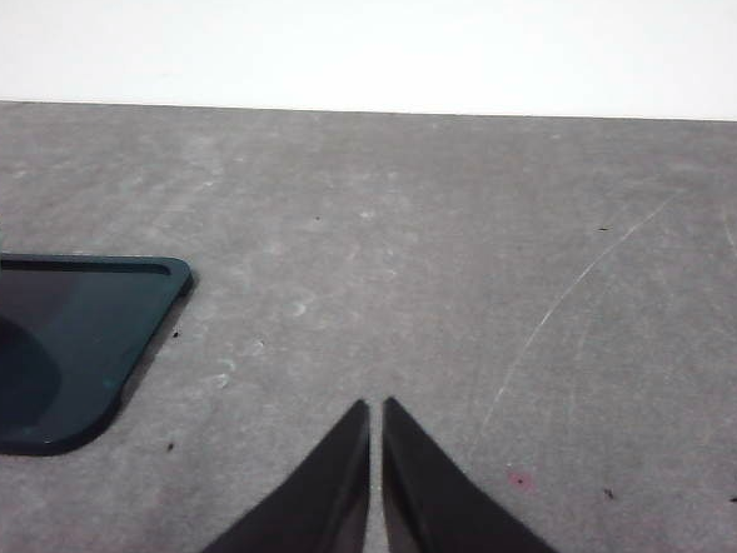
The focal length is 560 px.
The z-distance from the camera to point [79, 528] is 23 cm.
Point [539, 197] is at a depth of 48 cm.
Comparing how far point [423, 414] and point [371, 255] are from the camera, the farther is point [371, 255].
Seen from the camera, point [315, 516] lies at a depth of 8 cm.
